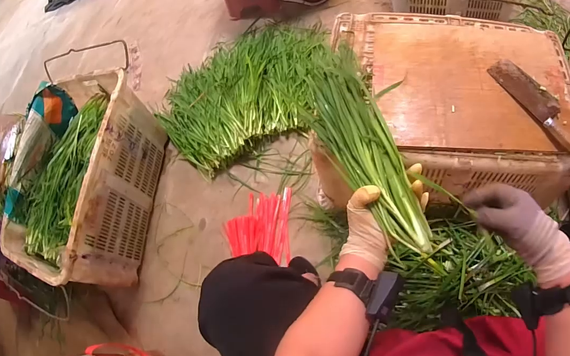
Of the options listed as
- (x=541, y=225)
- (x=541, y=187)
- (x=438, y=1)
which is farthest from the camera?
(x=438, y=1)

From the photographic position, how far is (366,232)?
499 mm

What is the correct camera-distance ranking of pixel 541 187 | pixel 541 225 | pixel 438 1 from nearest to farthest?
1. pixel 541 225
2. pixel 541 187
3. pixel 438 1

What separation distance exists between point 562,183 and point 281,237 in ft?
2.482

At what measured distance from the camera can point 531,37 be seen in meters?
0.563

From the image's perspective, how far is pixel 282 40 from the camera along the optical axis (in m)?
1.208

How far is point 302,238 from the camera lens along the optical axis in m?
0.936

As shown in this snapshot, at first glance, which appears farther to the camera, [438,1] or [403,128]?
[438,1]

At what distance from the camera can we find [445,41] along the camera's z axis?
24.02 inches

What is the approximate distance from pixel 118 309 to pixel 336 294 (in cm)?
95.0

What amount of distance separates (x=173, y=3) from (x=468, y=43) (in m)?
1.564

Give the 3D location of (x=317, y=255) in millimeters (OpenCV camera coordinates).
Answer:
(89, 220, 910)

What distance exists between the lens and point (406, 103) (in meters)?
0.588

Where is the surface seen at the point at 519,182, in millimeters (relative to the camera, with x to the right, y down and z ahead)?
(470, 24, 545)

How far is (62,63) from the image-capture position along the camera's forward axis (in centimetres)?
152.5

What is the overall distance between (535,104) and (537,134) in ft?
0.220

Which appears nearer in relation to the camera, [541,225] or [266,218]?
[541,225]

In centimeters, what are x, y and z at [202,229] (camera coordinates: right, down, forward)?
(-27.0, 17.0, 105.0)

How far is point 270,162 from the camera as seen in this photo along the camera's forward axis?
1.055 m

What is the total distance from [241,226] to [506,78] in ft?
2.633

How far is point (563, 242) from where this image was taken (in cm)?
29.3

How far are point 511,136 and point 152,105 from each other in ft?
4.151
